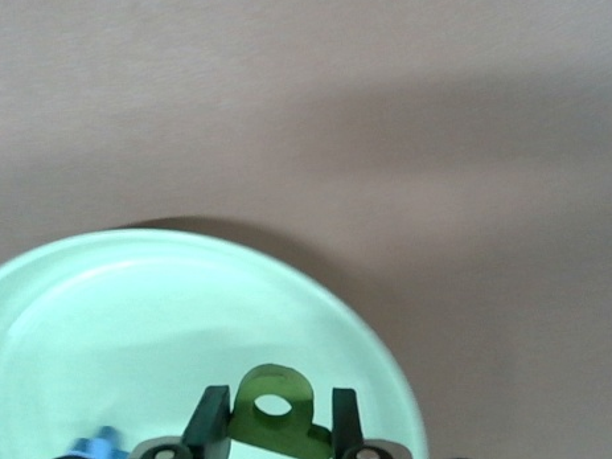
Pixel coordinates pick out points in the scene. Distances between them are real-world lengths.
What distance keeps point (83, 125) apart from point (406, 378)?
0.529 ft

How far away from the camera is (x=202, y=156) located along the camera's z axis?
19.2 cm

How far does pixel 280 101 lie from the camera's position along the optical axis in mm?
185

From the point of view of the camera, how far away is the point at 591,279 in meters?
0.20

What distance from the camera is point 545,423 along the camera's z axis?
21.4 cm

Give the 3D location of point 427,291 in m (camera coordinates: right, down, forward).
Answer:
(0.048, 0.025, 0.201)

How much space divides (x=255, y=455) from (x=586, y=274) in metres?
0.15

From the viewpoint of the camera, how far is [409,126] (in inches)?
7.29

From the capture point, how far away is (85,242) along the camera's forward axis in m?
0.17

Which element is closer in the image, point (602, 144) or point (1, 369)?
point (602, 144)

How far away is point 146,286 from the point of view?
0.20 m

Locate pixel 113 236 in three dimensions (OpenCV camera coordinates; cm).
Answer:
(-6.4, 0.2, 17.1)

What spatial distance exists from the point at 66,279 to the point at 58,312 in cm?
1.7

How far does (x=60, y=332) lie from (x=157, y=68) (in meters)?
0.11

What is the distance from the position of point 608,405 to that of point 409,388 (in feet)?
0.28

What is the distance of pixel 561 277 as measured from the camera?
0.20 meters

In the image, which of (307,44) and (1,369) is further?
(1,369)

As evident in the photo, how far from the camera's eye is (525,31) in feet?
0.57

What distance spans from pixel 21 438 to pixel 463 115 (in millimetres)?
228

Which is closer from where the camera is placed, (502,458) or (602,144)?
(602,144)

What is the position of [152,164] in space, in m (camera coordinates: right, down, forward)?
(-0.058, -0.024, 0.194)
